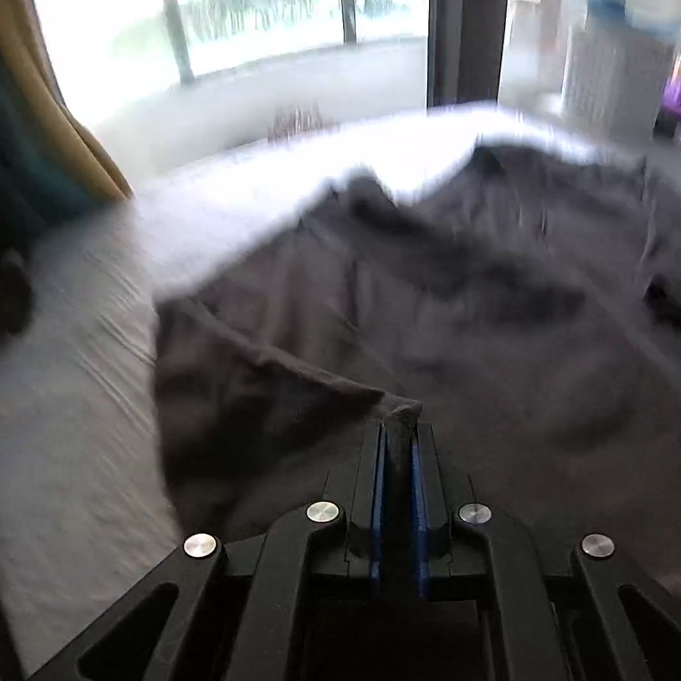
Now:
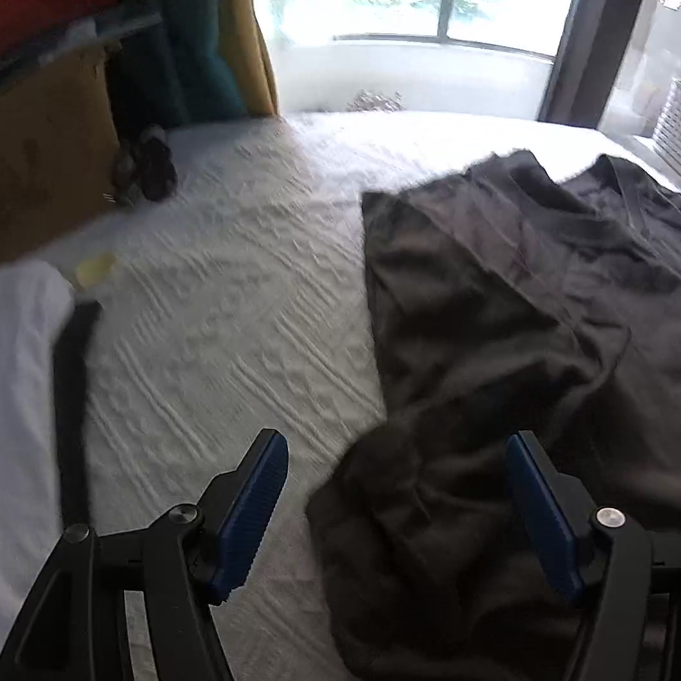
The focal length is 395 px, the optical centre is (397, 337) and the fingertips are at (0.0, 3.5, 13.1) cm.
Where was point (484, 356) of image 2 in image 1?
[280, 476]
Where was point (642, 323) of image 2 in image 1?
[525, 374]
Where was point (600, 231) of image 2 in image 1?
[458, 258]
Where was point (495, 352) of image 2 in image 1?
[295, 468]
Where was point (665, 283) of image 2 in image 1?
[561, 303]
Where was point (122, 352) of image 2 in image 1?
[7, 504]
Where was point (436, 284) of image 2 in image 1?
[201, 406]
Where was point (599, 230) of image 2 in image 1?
[456, 257]
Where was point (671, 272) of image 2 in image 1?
[573, 283]
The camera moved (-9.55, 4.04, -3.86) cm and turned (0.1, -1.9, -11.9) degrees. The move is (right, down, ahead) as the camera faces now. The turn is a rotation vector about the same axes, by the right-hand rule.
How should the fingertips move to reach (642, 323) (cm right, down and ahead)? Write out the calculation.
Match in image 1: (525, 374)
Lens distortion: too large to triangulate
Depth by eye ~ 22.0 cm
Right of the camera ~ 15.8 cm
Down from the camera ~ -0.9 cm
Offset = (right, down, depth) - fingertips = (15.8, -0.9, 22.0) - (0.0, 3.5, 13.1) = (15.8, -4.4, 8.9) cm
If I closed now, would that point be between the fingertips? no
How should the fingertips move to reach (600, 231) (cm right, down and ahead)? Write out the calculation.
Match in image 1: (458, 258)
Lens distortion: too large to triangulate
Depth by eye ~ 25.0 cm
Right of the camera ~ 14.6 cm
Down from the camera ~ -7.6 cm
Offset = (right, down, depth) - fingertips = (14.6, -7.6, 25.0) - (0.0, 3.5, 13.1) = (14.6, -11.1, 11.9) cm
If I closed now, would that point be between the fingertips? no
